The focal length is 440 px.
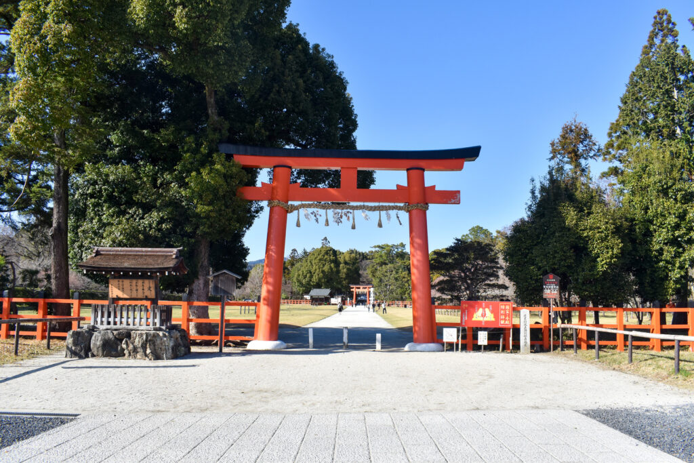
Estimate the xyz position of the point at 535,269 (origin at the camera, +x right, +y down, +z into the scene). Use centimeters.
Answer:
(656, 132, 1523)

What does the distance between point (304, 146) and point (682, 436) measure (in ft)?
51.2

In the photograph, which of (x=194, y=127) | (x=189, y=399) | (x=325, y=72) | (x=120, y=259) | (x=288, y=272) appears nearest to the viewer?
(x=189, y=399)

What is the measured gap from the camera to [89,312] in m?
29.5

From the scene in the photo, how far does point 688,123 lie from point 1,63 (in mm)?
24240

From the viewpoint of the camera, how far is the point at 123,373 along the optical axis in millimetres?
8664

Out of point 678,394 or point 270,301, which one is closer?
point 678,394

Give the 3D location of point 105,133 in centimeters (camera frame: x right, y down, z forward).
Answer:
(-783, -316, 1416)

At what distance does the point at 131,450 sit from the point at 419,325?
30.8 feet

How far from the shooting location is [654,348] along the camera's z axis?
41.9 ft

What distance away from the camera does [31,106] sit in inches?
449

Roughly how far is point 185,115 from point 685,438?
16.1 metres

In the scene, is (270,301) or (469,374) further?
(270,301)

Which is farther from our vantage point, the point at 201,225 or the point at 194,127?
the point at 194,127

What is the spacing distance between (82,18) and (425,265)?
11.8 m

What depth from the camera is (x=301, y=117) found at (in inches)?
678

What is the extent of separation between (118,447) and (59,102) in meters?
10.7

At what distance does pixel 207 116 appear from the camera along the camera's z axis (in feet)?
53.3

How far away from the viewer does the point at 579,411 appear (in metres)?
5.91

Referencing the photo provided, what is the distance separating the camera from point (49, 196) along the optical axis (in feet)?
51.4

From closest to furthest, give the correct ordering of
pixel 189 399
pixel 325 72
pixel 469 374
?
pixel 189 399
pixel 469 374
pixel 325 72

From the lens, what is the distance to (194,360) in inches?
410

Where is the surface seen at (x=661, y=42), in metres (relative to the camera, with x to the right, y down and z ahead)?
(13.49, -8.12, 18.75)
